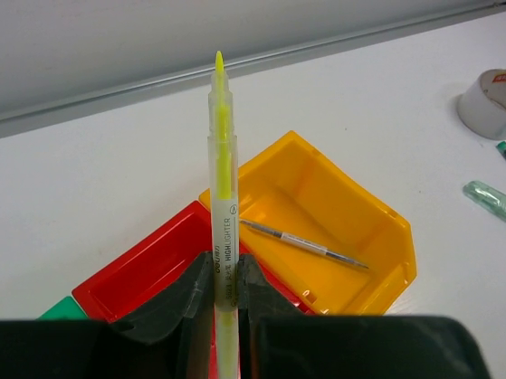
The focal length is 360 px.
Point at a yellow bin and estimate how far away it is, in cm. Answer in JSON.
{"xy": [294, 192], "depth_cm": 37.8}
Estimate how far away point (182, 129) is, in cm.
42.7
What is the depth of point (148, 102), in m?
0.44
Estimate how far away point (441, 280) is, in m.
0.36
